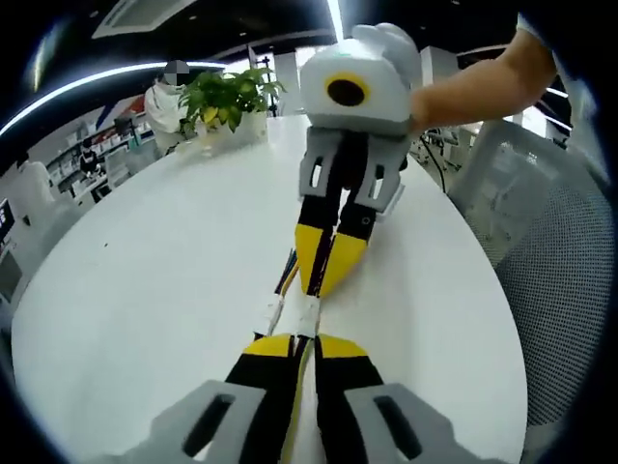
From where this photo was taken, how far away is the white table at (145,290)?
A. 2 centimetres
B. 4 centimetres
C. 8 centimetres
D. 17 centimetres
D
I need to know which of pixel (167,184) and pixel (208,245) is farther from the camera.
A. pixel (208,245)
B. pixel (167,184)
B
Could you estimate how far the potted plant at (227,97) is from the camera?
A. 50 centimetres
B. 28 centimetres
A
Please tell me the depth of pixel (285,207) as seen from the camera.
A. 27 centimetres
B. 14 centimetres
A
